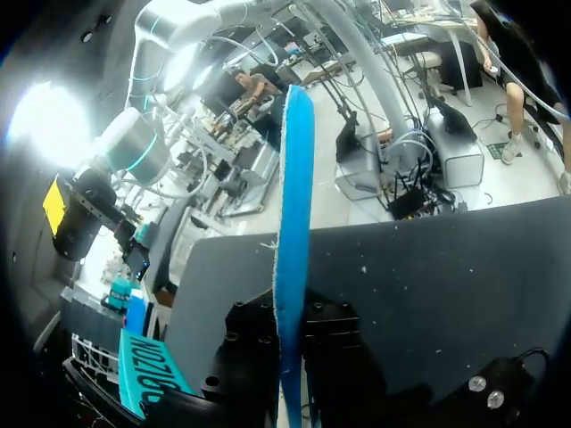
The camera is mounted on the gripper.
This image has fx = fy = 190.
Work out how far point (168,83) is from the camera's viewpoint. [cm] 318.9
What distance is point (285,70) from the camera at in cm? 282.8
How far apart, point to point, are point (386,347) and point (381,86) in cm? 81.8
